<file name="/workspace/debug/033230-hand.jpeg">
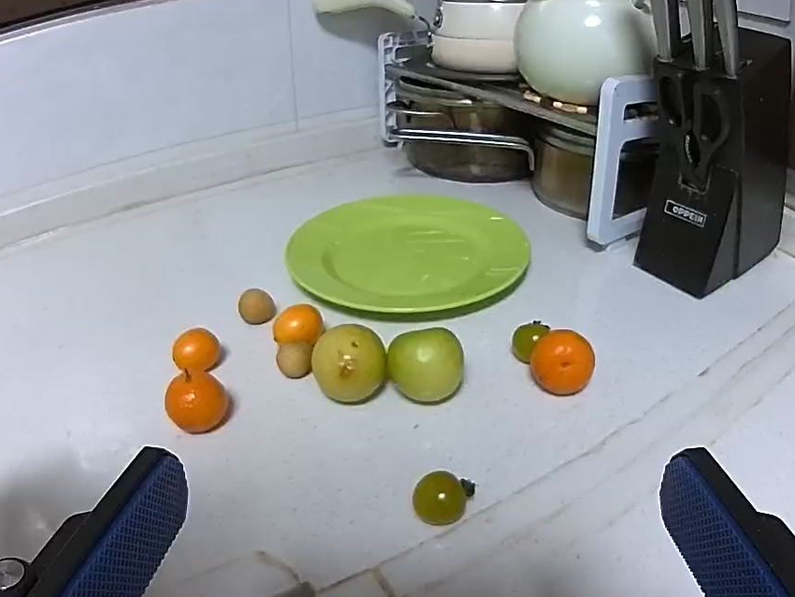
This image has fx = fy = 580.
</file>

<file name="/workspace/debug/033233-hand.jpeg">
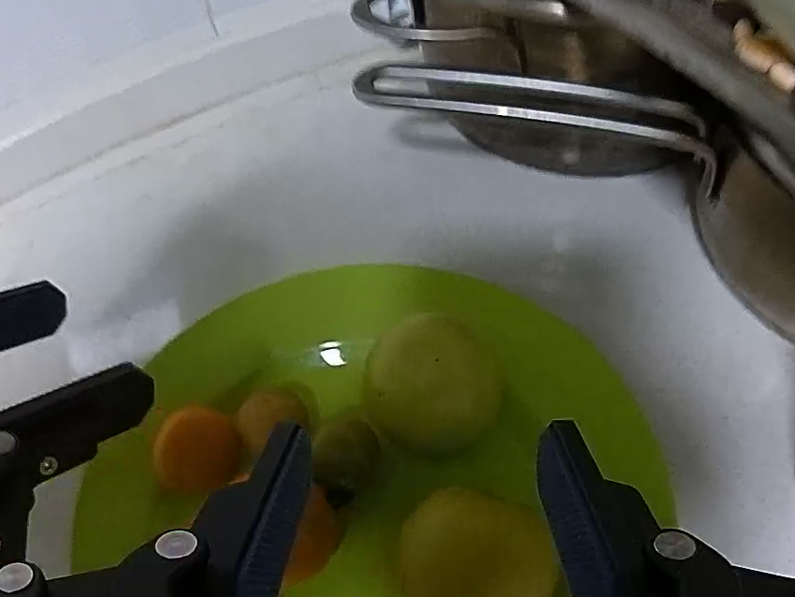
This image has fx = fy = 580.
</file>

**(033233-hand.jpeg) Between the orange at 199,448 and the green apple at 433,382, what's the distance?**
~0.087 m

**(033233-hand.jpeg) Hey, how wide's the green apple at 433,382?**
~0.050 m

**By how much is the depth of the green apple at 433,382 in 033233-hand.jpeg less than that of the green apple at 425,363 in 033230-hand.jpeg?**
0.162 m

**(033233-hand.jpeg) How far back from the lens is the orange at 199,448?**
~0.189 m

